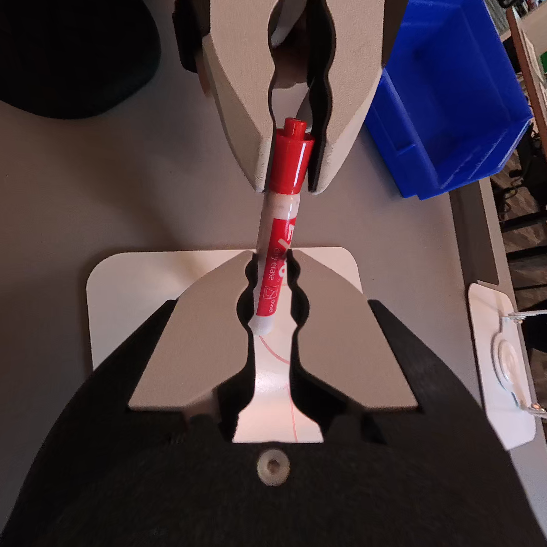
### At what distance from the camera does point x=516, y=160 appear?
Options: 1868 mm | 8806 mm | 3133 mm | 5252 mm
3133 mm

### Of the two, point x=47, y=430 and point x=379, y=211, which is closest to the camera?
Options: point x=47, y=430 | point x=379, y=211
point x=47, y=430

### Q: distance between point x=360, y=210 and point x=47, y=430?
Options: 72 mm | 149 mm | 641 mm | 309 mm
309 mm

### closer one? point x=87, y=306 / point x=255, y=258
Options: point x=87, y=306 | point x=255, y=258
point x=255, y=258

